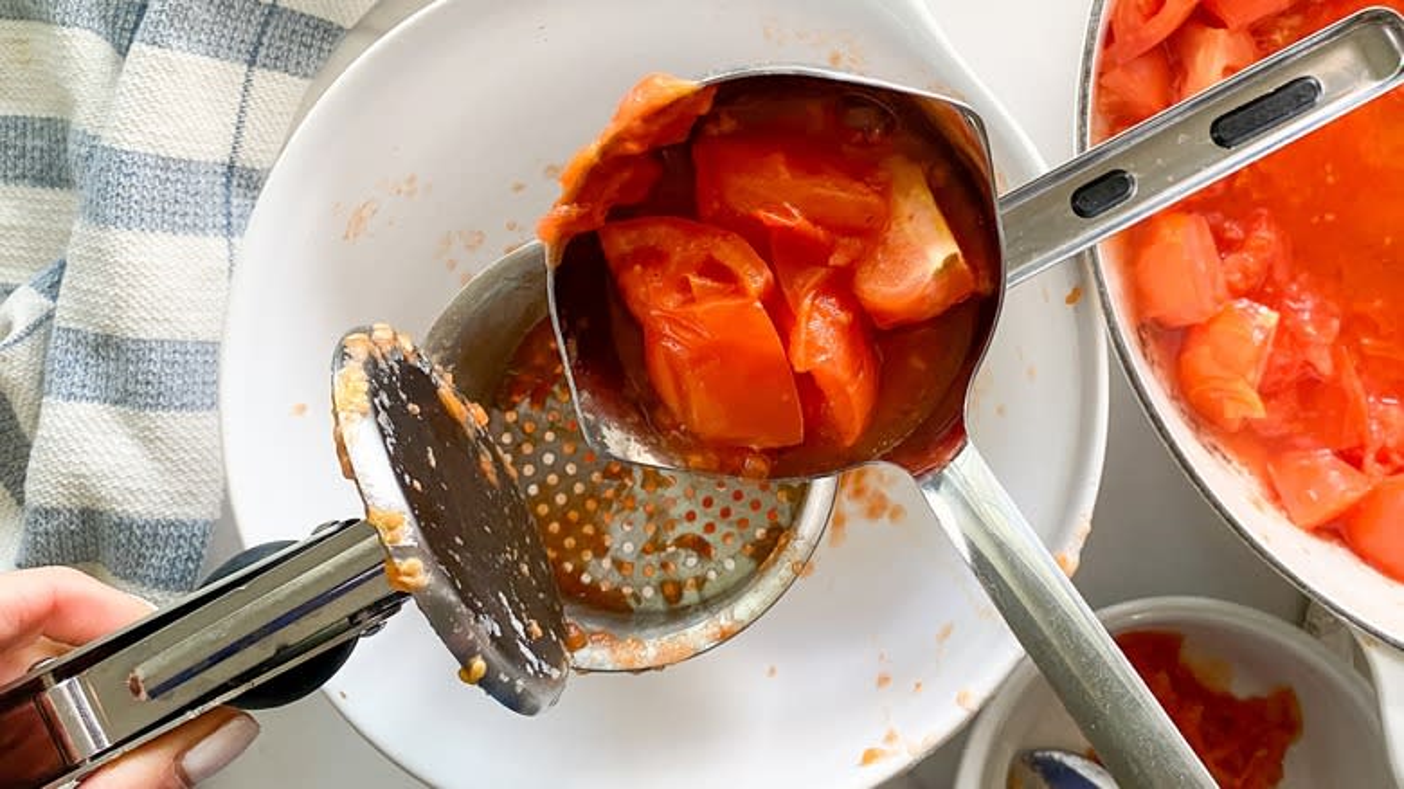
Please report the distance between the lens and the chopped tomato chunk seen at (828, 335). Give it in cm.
38.7 centimetres
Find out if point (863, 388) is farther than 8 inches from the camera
yes
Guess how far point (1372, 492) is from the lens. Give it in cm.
44.8 centimetres
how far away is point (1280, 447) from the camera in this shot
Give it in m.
0.457 metres
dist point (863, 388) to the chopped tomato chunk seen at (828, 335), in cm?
1.6 centimetres
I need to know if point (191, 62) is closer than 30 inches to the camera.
yes
